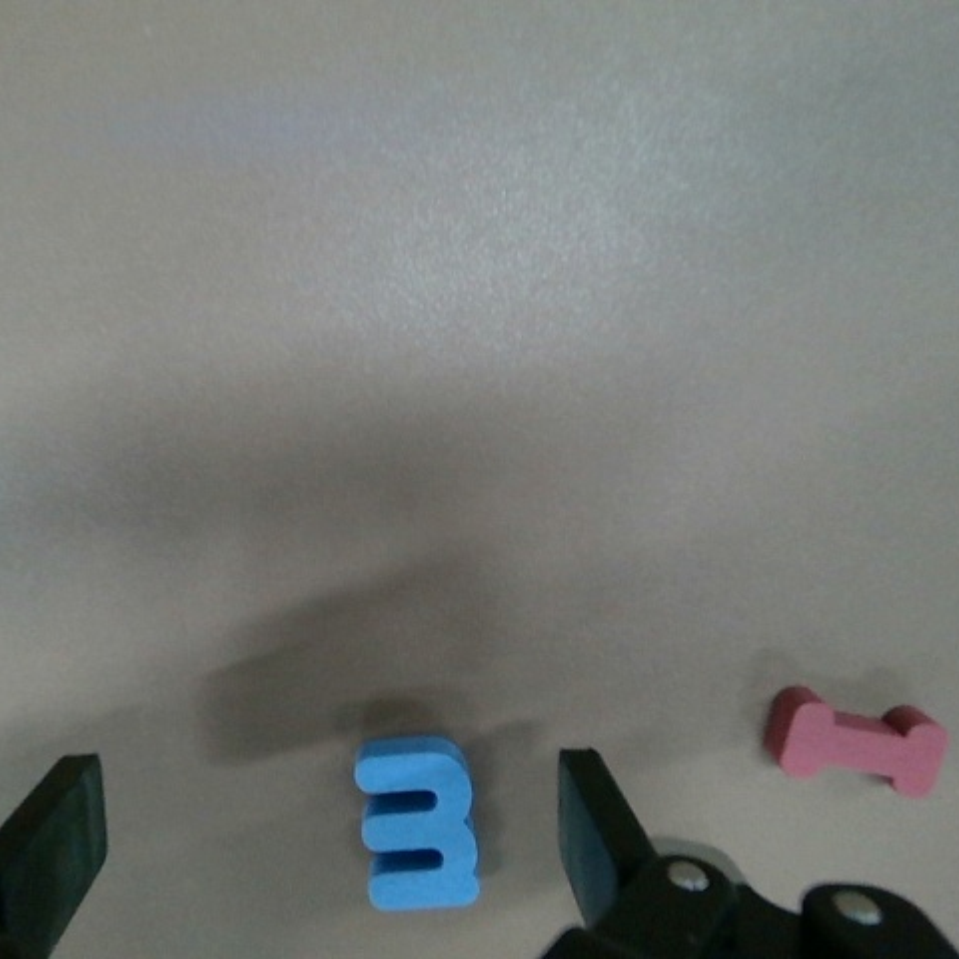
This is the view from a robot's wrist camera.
> Laying a cloth over one half of the frame, left or right, which half leaves the red letter at (858, 742) covered? Format: JSON
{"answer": "right"}
> Were the wrist camera rolled upside down about its lens axis, would the blue letter at (418, 820) show up to the right or left of the red letter at (858, 742)? Format: JSON
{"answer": "right"}
